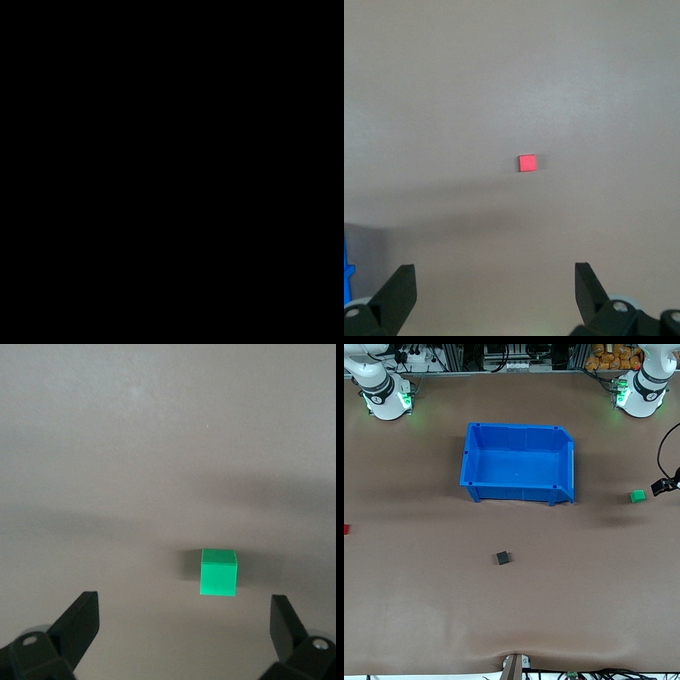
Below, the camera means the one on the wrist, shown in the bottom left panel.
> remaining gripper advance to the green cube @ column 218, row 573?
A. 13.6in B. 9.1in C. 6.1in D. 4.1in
D
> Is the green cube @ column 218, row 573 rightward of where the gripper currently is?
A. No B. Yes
B
